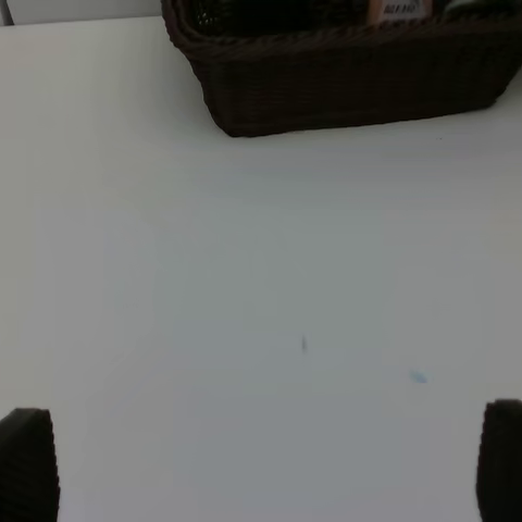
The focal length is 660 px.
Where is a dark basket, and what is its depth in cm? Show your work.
Position in the image: (351, 71)
Endpoints: (193, 67), (519, 67)
Apparent size = 519 - 193 = 326 px
True size ≈ 24.8 cm
Depth = focal length · true size / apparent size = 660 · 24.8 / 326 = 50.2 cm
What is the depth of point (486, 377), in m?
0.406
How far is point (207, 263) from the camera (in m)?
0.459
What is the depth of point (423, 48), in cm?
47.5
